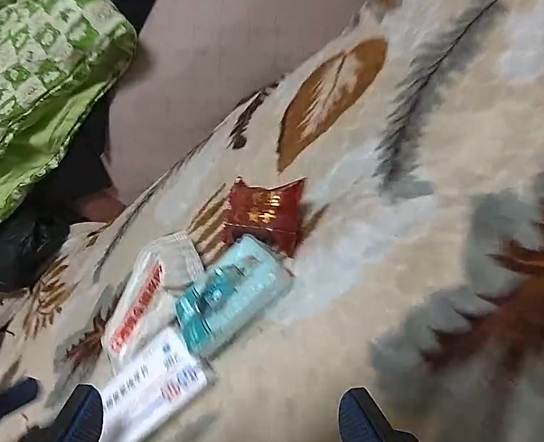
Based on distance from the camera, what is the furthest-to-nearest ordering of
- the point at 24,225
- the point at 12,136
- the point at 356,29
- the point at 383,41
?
the point at 24,225 → the point at 12,136 → the point at 356,29 → the point at 383,41

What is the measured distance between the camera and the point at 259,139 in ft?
1.236

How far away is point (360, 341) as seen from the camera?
0.186 meters

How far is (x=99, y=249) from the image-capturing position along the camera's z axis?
50.0 cm

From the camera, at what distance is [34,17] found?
43.4 centimetres

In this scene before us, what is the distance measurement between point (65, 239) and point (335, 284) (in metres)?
0.508

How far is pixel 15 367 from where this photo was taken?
459 millimetres

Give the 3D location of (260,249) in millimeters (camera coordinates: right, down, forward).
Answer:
(-7, 18, 253)

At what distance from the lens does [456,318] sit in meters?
0.161

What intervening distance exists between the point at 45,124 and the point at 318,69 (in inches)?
14.70

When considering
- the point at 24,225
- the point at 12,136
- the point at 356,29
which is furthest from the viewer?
the point at 24,225

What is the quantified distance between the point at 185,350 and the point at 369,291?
121mm

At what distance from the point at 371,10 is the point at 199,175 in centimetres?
28.1

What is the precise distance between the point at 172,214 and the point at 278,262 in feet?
0.645

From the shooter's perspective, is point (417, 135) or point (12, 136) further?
point (12, 136)

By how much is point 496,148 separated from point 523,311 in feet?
0.319

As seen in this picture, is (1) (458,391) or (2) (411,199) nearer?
(1) (458,391)

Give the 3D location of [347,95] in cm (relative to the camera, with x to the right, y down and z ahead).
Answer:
(6.6, -10.9, 33.0)

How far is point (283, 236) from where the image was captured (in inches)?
10.09

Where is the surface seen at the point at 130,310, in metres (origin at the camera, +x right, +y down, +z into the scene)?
(-0.104, 0.065, 0.277)

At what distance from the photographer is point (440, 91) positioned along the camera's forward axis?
25.4 cm

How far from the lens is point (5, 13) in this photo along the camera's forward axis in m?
0.546

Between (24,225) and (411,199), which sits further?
(24,225)
